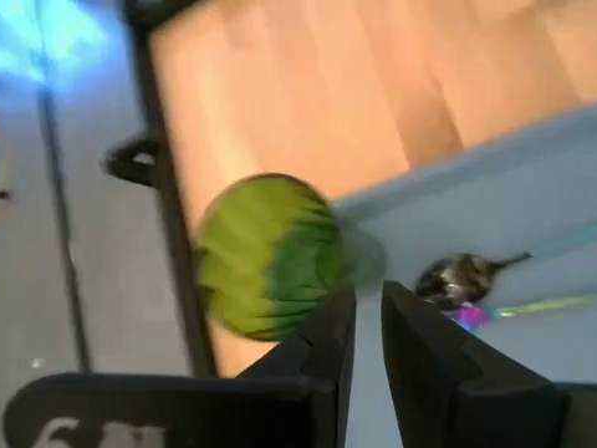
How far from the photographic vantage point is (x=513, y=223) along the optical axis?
0.33 metres

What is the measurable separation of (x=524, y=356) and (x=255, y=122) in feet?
1.23

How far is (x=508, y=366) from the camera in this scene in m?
0.06

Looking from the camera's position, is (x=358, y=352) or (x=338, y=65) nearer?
(x=358, y=352)

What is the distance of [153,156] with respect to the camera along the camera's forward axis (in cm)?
51.9

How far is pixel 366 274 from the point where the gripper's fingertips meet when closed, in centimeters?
28.3

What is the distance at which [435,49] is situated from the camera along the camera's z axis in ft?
1.30

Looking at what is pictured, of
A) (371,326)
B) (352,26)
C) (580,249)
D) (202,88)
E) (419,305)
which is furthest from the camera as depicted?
(202,88)

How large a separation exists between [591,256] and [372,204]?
18.5cm

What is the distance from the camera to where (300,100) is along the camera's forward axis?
46.6cm

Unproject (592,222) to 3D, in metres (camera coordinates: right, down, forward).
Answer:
(0.237, -0.002, 0.305)

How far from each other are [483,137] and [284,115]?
223 millimetres

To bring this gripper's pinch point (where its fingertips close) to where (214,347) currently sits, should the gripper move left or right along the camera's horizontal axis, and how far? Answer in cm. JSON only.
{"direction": "left", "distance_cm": 11.2}

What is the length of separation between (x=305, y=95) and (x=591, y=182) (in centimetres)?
29.9

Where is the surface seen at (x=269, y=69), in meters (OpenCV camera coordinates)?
(-0.035, -0.188, 0.494)

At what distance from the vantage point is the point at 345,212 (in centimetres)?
38.3

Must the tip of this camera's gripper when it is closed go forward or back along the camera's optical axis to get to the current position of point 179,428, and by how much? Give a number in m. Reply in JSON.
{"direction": "back", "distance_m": 0.071}

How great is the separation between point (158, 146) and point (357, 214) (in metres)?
0.28

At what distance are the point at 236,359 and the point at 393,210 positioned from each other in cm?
23.2

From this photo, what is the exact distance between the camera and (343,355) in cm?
6.6

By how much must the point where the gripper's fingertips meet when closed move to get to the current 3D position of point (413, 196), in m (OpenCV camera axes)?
(0.089, -0.046, 0.259)

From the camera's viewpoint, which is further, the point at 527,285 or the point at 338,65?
the point at 338,65

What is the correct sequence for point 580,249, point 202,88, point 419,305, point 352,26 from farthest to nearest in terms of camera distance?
point 202,88, point 352,26, point 580,249, point 419,305

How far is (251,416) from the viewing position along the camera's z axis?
0.04 metres

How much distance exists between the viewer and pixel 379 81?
1.381ft

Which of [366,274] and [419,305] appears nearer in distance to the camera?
[419,305]

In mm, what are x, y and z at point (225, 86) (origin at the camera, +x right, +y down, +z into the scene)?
(-92, -176, 524)
